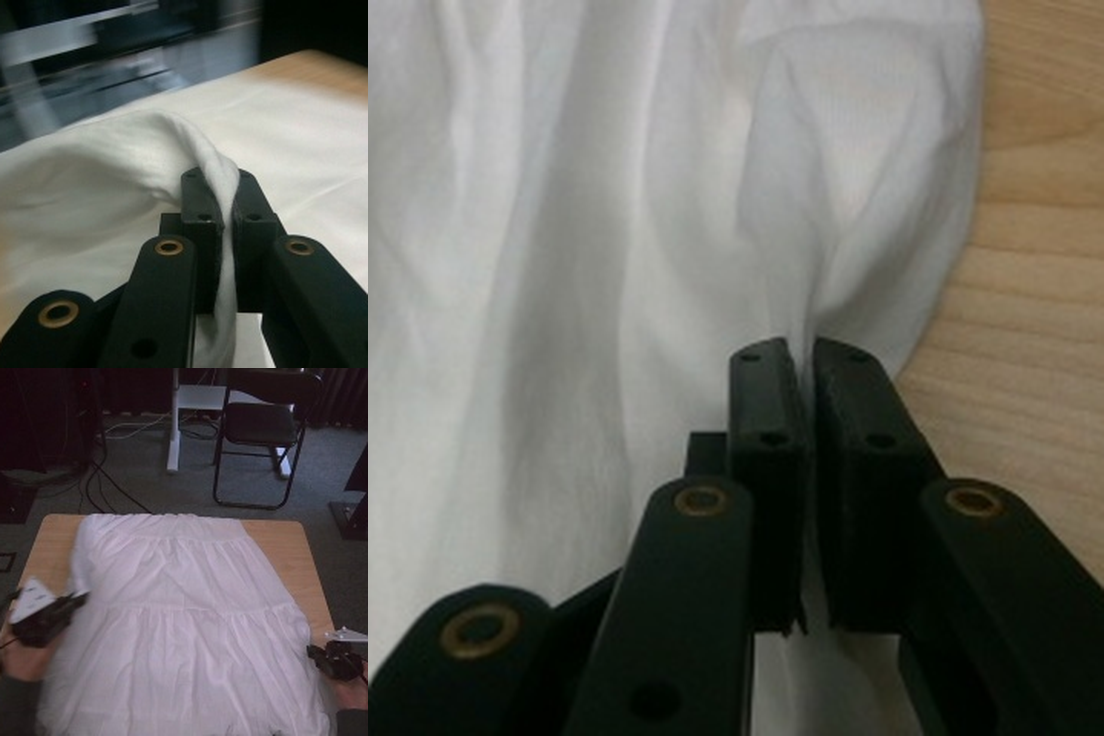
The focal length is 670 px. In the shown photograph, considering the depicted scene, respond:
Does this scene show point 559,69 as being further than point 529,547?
Yes

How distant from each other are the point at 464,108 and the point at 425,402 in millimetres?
83

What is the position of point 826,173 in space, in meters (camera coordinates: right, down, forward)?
(0.019, -0.041, 0.141)

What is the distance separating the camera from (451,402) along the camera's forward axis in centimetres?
14.7

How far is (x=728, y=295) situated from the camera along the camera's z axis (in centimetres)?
13.9

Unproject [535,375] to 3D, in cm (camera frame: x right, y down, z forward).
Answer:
(-4.3, 0.2, 14.2)

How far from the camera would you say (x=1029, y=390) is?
13.1 cm

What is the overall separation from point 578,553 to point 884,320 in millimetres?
72

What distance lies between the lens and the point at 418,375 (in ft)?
0.502

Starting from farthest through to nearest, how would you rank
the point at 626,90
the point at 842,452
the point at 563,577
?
the point at 626,90, the point at 563,577, the point at 842,452

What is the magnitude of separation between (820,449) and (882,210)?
0.057 metres

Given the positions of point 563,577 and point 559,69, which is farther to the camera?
point 559,69

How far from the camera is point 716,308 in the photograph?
0.457 ft

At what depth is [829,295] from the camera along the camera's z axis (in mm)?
122

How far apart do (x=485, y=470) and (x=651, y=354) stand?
0.134 feet

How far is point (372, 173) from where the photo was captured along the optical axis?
0.173m

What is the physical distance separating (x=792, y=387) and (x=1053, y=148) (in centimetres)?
9.5

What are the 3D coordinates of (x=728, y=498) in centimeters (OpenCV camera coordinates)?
(-0.1, 1.4, 7.3)

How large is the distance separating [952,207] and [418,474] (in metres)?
0.123

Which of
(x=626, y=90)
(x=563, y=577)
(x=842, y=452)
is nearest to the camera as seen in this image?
(x=842, y=452)

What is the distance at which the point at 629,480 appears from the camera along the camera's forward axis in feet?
0.434

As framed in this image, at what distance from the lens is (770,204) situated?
0.452ft
